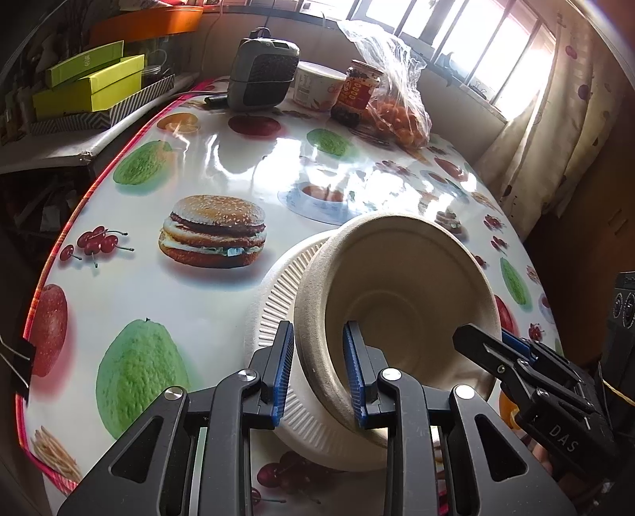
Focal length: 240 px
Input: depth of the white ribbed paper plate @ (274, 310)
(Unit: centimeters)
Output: I'd estimate 14.6 centimeters.
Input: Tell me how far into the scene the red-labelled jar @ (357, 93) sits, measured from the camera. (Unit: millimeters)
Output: The red-labelled jar @ (357, 93) sits about 364 millimeters away.
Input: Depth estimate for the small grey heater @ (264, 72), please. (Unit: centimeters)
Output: Around 28.2 centimeters.
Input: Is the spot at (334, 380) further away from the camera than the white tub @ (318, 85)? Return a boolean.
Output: False
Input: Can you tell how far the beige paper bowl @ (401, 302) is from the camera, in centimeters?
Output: Depth: 16.3 centimeters.
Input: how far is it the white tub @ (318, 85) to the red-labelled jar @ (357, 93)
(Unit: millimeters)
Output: Just about 80 millimeters.
